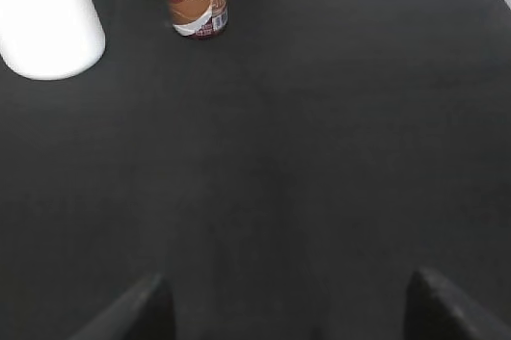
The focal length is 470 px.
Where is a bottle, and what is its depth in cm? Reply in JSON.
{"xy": [198, 13], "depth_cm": 29.5}
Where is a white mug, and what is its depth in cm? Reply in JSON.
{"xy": [48, 37], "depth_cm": 25.9}
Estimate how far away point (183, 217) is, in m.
0.227
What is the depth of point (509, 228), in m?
0.229
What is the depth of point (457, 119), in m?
0.272
